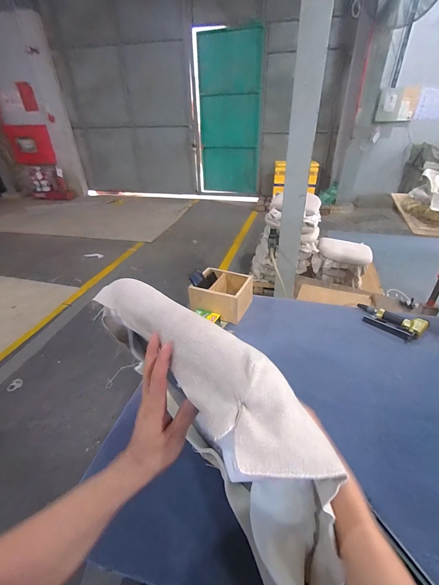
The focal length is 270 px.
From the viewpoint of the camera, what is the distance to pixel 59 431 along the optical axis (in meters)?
1.54

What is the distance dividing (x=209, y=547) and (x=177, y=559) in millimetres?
70

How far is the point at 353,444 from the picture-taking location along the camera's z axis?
0.72 meters

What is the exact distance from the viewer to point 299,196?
1.48m

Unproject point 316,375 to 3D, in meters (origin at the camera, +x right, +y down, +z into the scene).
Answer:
(0.312, 0.269, 0.883)

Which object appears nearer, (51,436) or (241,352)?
(241,352)

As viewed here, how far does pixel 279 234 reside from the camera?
1.61 meters

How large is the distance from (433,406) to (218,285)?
32.55 inches

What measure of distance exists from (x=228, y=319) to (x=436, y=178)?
4.474ft

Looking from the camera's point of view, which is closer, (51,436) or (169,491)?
(169,491)

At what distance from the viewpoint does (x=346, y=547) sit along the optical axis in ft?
1.13

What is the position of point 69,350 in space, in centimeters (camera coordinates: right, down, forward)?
(-113.8, 44.1, 208.1)

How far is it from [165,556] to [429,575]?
0.50m

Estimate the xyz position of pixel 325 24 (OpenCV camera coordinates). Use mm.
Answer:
(430, -1092, 1114)

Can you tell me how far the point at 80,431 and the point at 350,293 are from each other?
6.823ft

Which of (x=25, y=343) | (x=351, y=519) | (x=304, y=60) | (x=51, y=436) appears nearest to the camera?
(x=351, y=519)

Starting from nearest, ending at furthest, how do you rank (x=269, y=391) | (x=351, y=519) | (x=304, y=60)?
(x=269, y=391) → (x=351, y=519) → (x=304, y=60)

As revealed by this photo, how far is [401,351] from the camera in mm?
968

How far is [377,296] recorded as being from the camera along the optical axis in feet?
6.77

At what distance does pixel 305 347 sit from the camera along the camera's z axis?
1.01 meters

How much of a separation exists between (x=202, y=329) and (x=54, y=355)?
6.943ft

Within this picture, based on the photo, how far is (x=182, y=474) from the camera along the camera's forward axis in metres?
0.66

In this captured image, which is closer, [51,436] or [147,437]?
[147,437]
